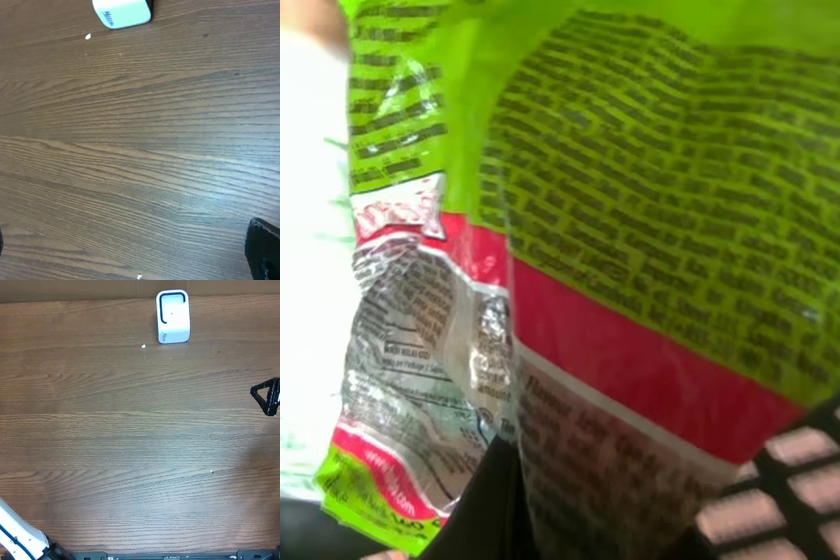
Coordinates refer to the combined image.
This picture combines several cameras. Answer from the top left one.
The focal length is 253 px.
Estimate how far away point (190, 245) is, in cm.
31.7
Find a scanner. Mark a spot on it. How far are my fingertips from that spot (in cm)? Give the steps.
Where the fingertips would meet: pixel (121, 231), depth ~ 9.5 cm
Scanner: pixel (120, 12), depth ~ 41.2 cm
Forward = object depth - fingertip depth = 41.2 - 9.5 = 31.7 cm
Right of the fingertips ~ -0.2 cm
Down from the fingertips ~ -24.1 cm
Straight-line distance = sqrt(forward**2 + right**2 + down**2) = sqrt(31.7**2 + (-0.2)**2 + (-24.1)**2) = 39.8 cm
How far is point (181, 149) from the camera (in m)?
0.351
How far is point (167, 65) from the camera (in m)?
0.390
